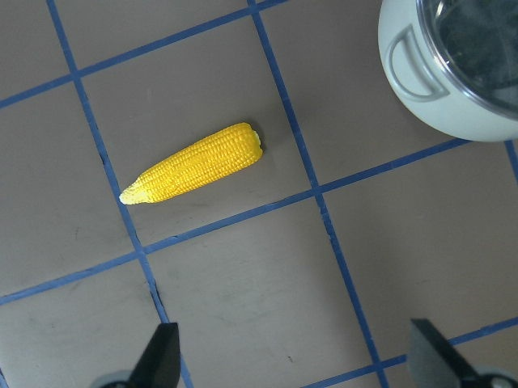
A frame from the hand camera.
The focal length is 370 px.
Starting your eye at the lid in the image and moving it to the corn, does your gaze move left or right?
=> left
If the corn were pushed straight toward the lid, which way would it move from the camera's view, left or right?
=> right
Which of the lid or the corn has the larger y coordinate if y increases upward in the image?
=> the lid
